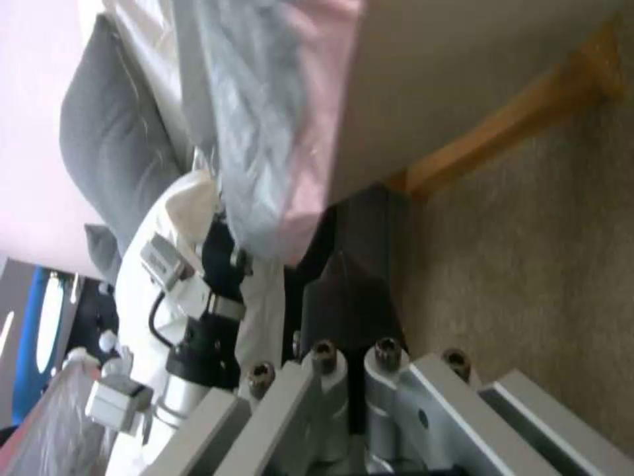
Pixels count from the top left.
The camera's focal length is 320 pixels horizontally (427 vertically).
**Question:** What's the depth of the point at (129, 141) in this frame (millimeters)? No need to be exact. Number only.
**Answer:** 666

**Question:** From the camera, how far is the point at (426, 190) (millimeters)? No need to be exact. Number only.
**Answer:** 782

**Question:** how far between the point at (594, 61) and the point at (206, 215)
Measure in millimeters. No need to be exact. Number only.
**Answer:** 580

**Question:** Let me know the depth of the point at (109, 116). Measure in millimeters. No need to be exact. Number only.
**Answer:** 666

